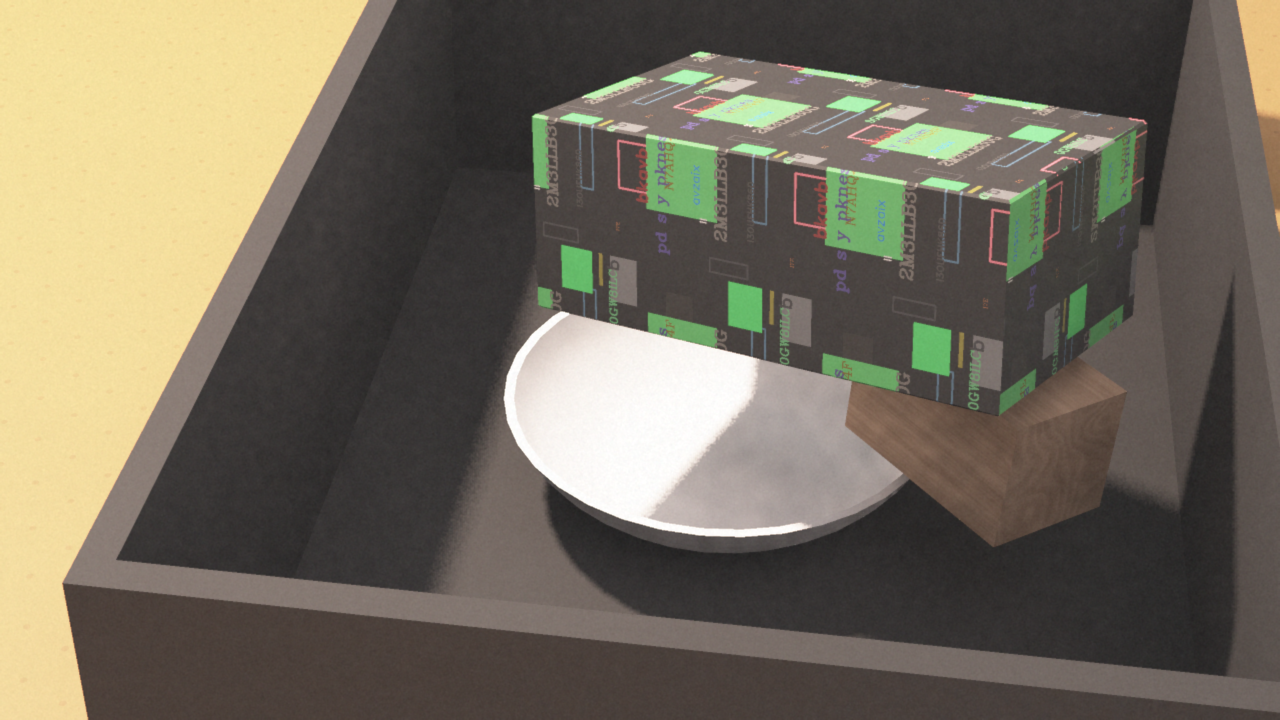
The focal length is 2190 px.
Input: I want to know how far the box seen at column 842, row 224 is from the camera. In meters, please. No need to be exact. Use a full sentence.
Output: Judging by eye, the box seen at column 842, row 224 is 0.61 metres from the camera.
Input: What's the depth of the bowl seen at column 690, row 439 in this frame, in meters? No need to be exact. Use a full sentence.
Output: The scene depth at the bowl seen at column 690, row 439 is 0.75 metres.
Input: Give me the range from the camera to the spot at column 1057, row 339. In meters, please. No need to be exact. Use a full sentence.
Output: The spot at column 1057, row 339 is at a depth of 0.62 metres.
